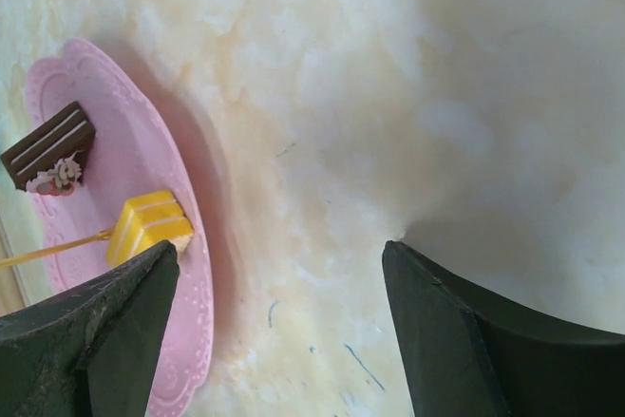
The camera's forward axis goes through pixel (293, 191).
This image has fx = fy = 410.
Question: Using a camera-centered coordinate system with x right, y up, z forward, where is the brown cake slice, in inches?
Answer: (-6.9, 1.3, 11.5)

